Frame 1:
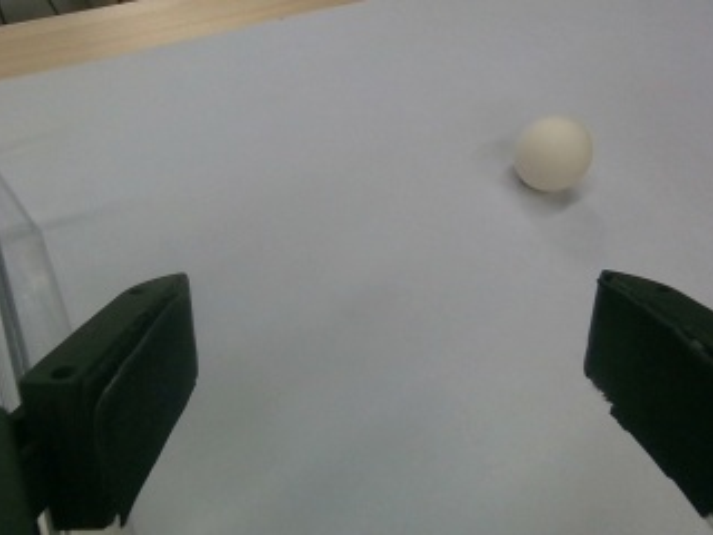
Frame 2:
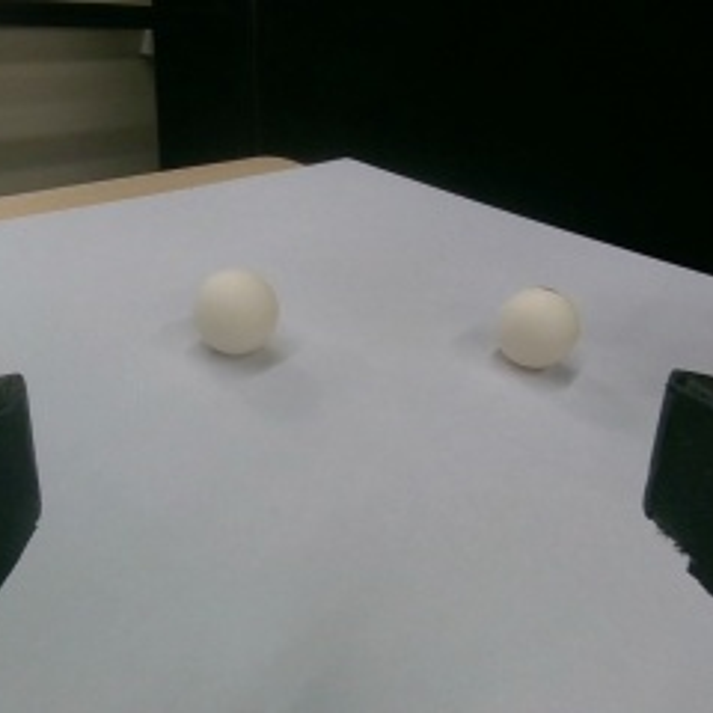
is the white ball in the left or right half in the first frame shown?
Right.

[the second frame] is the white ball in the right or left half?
Left.

